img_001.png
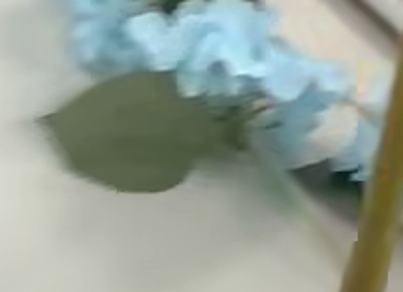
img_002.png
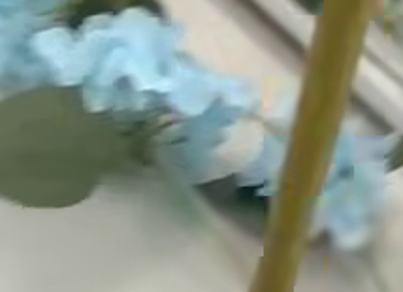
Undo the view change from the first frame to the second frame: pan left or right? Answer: left
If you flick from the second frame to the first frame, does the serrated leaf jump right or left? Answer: right
